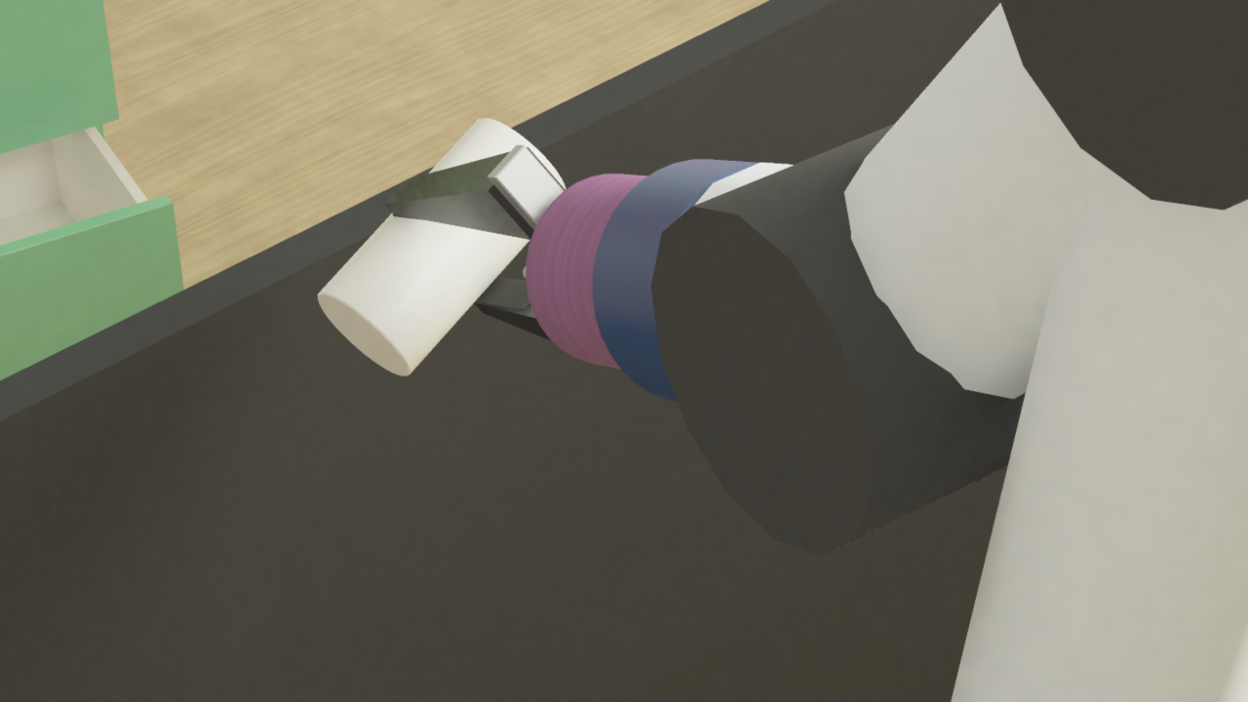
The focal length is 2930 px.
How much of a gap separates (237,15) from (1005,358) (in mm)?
2245

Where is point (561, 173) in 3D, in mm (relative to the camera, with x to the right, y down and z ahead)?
(-26, -74, 1221)

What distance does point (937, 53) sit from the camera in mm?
1365

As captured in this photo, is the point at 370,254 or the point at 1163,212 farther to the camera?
the point at 370,254

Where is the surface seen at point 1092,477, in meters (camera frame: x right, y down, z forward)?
(0.105, 0.028, 0.654)

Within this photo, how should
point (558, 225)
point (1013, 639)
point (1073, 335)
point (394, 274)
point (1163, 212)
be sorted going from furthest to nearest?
point (394, 274) → point (558, 225) → point (1013, 639) → point (1073, 335) → point (1163, 212)

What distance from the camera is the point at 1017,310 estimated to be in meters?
0.672

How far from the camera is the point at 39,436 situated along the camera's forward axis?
3.573 feet

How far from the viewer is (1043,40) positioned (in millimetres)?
584

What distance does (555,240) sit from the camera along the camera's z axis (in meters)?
0.870

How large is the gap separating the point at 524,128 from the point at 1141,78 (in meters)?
0.671

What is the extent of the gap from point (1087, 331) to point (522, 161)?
0.287 m

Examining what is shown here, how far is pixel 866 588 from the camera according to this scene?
155.9 cm

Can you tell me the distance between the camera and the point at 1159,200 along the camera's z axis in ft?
1.872

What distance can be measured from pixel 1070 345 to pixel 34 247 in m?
1.471

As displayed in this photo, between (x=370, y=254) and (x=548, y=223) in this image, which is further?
(x=370, y=254)

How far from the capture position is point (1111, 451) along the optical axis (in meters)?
0.646
